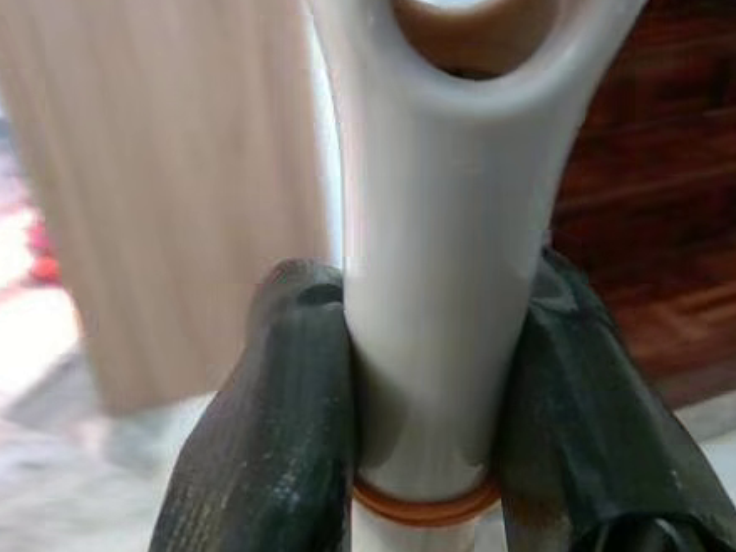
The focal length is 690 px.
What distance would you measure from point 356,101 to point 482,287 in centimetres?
2.2

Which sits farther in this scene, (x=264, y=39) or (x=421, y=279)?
(x=264, y=39)

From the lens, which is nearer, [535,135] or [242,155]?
[535,135]

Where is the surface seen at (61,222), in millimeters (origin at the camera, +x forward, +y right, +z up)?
(974, -437, 77)

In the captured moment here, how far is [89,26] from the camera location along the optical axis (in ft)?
2.900

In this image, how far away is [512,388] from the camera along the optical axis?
3.11 inches

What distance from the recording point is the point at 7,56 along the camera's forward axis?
87.2 cm

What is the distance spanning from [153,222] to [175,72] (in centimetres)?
22.3

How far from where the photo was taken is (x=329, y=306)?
0.257 ft

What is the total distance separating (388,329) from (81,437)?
1.170m

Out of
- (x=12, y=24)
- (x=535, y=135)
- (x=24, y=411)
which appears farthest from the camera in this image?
(x=24, y=411)

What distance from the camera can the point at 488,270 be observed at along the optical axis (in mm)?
67

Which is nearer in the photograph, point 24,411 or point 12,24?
point 12,24

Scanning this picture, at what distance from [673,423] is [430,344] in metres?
0.025

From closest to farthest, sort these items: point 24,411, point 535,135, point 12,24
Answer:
point 535,135, point 12,24, point 24,411

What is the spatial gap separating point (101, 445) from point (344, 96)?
114.9cm

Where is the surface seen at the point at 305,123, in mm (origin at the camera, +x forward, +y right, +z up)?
(1028, -93, 230)

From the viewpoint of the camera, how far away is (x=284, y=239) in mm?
1107

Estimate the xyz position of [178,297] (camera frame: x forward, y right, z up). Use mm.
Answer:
(1092, -301, -34)

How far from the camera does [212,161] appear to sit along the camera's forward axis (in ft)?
3.307

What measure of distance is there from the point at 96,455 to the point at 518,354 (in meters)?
1.121

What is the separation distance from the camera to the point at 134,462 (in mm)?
1057

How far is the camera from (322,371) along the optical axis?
0.228 ft
